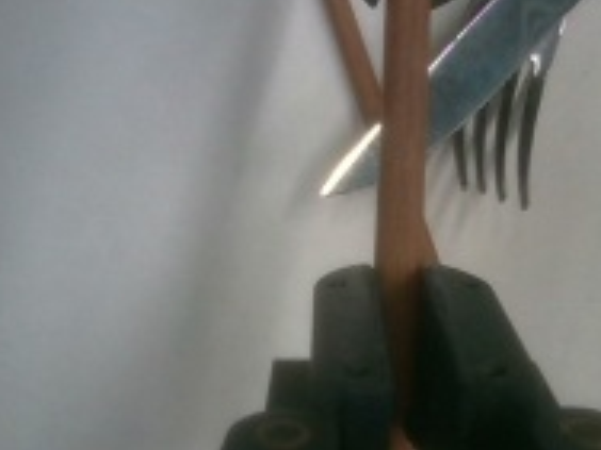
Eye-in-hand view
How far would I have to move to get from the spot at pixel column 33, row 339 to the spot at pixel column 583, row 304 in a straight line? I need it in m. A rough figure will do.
~0.13 m
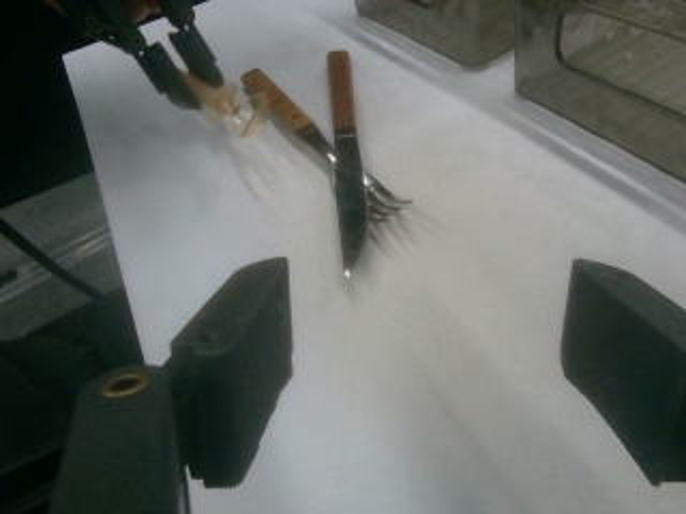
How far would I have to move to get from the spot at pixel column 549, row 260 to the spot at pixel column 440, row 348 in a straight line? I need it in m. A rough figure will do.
~0.06 m
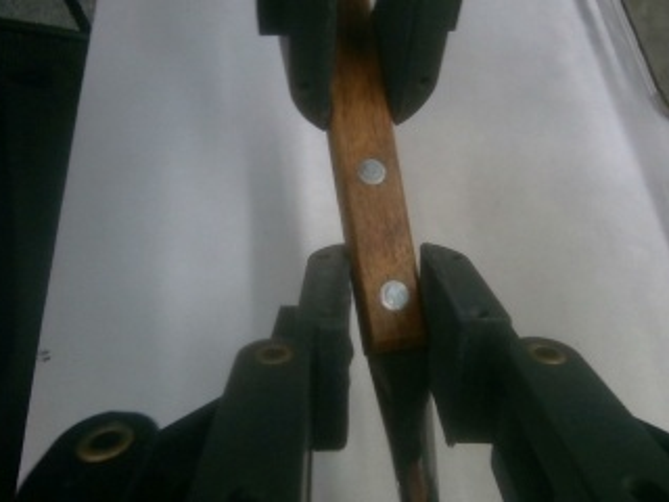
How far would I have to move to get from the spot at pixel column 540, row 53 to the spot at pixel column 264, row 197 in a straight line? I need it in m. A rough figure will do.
~0.14 m
